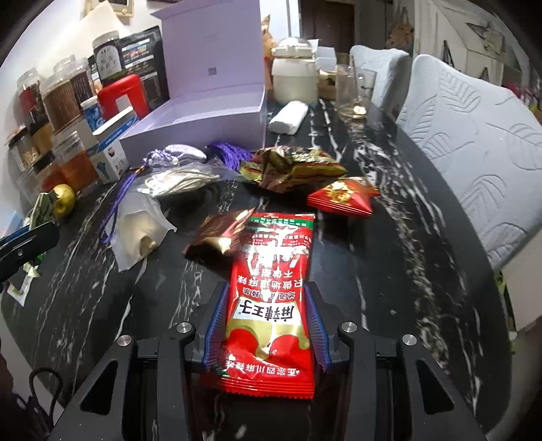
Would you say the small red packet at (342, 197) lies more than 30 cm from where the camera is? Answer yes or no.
no
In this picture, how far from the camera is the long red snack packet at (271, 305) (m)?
0.103
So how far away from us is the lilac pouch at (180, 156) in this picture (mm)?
216
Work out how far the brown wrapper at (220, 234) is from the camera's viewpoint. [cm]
13.8
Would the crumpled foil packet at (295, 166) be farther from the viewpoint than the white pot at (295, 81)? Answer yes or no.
no
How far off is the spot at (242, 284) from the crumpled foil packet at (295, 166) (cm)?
10.6
